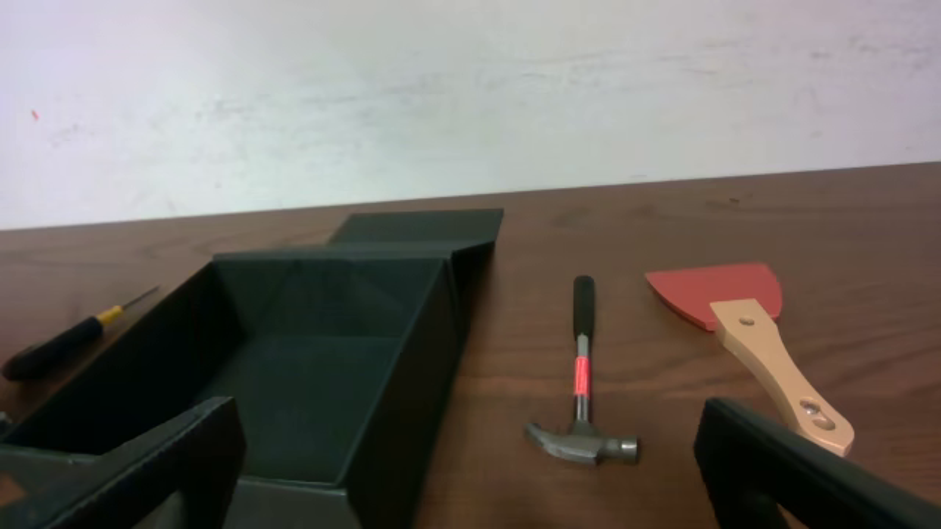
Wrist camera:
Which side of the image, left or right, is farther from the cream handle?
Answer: left
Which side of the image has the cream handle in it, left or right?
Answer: right
